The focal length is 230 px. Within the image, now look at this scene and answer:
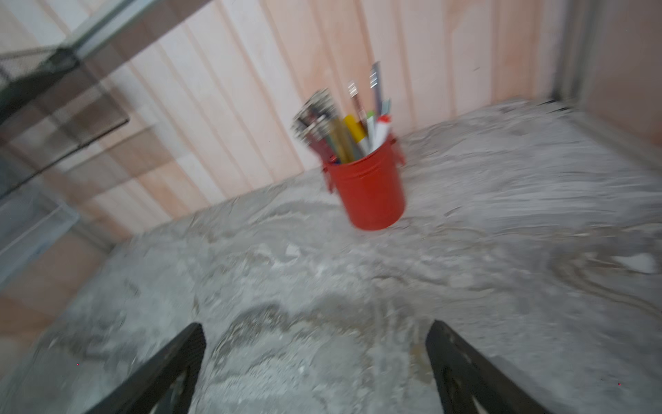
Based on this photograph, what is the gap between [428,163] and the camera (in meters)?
0.39

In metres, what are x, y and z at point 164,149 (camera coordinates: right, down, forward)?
(-0.358, -0.120, 0.543)

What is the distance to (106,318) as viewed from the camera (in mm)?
487

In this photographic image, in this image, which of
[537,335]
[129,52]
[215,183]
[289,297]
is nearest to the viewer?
[537,335]

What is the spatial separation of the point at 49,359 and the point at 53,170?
421mm

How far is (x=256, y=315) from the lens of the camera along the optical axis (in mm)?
329

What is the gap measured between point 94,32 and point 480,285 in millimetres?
642

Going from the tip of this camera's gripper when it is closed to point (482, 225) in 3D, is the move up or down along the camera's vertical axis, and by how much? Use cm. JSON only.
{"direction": "up", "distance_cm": 2.7}

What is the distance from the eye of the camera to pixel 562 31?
347 millimetres

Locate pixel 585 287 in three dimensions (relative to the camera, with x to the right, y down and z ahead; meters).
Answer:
(0.234, 0.068, 0.201)

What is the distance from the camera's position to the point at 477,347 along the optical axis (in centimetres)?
20.4

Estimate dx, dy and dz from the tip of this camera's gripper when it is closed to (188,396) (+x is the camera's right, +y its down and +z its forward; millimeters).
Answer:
(-48, 15, -10)

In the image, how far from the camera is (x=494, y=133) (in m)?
0.37

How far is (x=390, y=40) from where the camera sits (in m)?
0.39

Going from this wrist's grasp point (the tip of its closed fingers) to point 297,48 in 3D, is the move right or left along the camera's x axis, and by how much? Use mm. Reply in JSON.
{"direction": "left", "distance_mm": 37}

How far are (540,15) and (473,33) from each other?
0.09 meters

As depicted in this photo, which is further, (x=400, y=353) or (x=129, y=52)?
(x=129, y=52)

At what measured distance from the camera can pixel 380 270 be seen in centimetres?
29.5

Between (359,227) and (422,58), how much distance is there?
29.2 cm

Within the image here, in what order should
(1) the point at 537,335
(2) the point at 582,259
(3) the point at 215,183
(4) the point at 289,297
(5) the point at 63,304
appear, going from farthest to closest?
1. (5) the point at 63,304
2. (3) the point at 215,183
3. (4) the point at 289,297
4. (2) the point at 582,259
5. (1) the point at 537,335

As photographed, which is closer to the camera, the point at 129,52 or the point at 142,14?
the point at 142,14

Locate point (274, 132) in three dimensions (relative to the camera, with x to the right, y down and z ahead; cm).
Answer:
(-9.3, -14.5, 50.0)

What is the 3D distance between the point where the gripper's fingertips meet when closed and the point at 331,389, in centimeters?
18.1

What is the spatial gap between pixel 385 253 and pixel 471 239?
10.0cm

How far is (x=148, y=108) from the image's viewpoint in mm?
486

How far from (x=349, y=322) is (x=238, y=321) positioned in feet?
0.56

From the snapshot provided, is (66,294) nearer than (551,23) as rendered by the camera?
No
